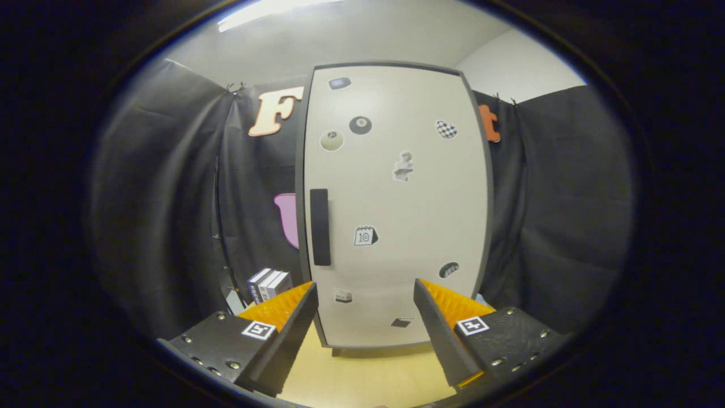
Prompt: How far is the surface at (440, 85) from me, looking through this camera? Use cm. Leave out the unit.
Response: 31.1

Prompt: Determine whether the surface at (333, 182) or the surface at (497, 303) is closer to the camera.
Response: surface at (333, 182)

Prompt: What's the spatial distance between the surface at (369, 199) and the surface at (230, 196)? Use cm. Leave out the unit.
Response: 84.2

Prompt: Say the depth of the surface at (369, 199). Use cm. Leave out the unit.
Response: 33.5

Prompt: Please tell me the depth of the surface at (230, 196) as seen from the camera. Use cm. Leave out the unit.
Response: 78.1

Prompt: the camera and the surface at (329, 208) less than 20 centimeters apart? Return a boolean.
Response: False

Prompt: Please compute the straight-line distance between the surface at (410, 171) and the surface at (329, 208). Use cm. Leave out the unit.
Response: 17.0

